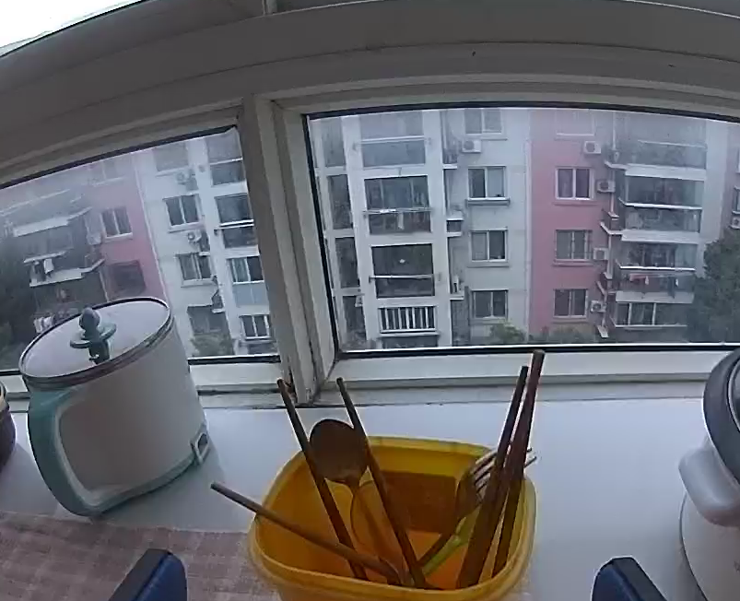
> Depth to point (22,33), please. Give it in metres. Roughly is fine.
0.52 metres
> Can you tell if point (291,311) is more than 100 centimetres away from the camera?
no
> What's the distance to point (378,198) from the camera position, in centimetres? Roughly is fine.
60 centimetres
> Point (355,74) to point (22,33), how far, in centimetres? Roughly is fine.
41 centimetres
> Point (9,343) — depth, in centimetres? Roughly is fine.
74 centimetres
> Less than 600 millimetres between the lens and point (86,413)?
yes
